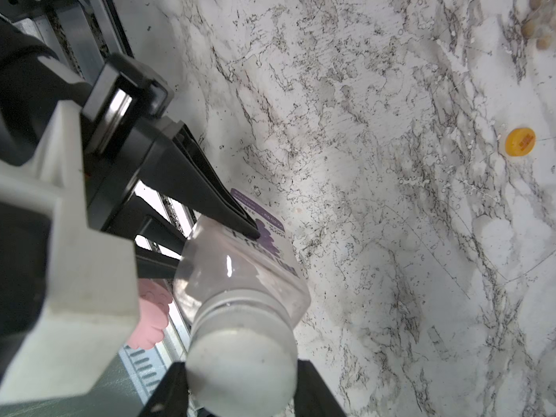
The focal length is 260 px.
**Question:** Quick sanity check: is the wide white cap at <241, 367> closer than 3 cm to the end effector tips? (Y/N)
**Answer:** Y

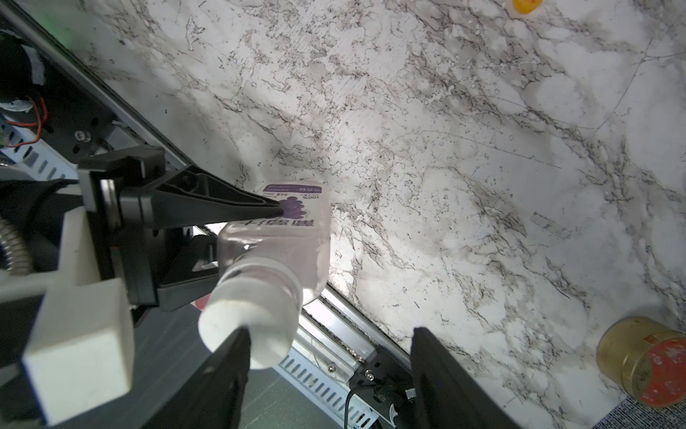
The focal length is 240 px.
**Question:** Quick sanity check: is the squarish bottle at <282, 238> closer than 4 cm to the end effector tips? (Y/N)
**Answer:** N

